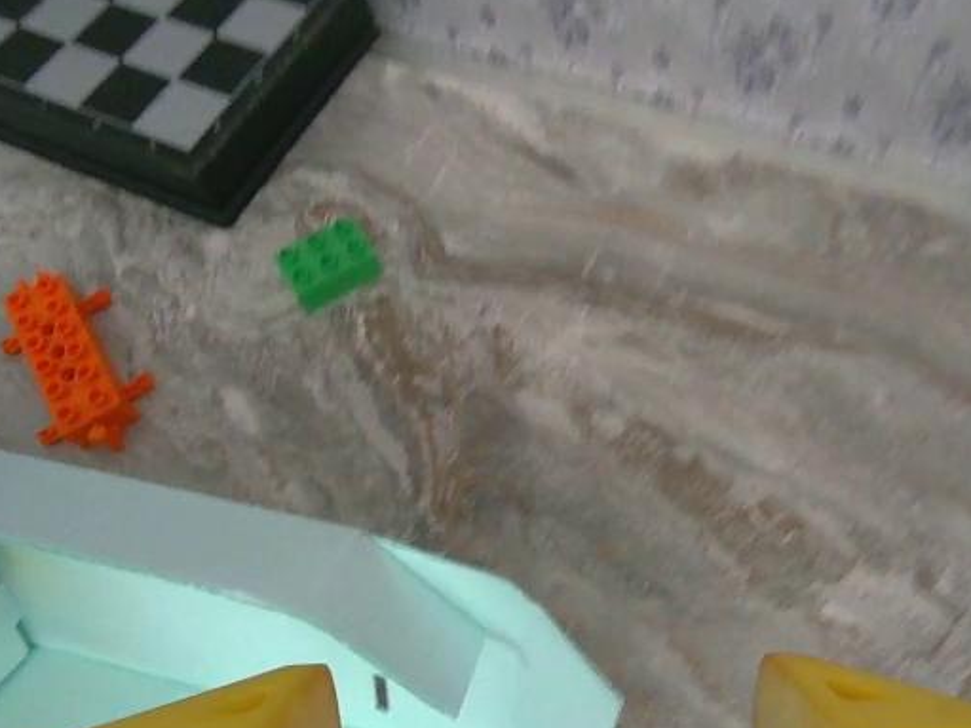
To stop the green brick @ (329, 263) from being pushed sideways into the orange brick @ (71, 358), which side of the green brick @ (329, 263) should a stopper go on, right or left, as the camera sees it?
1) left
2) right
1) left

Should the camera pan right to bring the green brick @ (329, 263) to the centre of the shot?
1) no
2) yes
1) no

Starting from the centre of the picture, which direction leads toward the orange brick @ (71, 358), left or right?
1) left
2) right
1) left

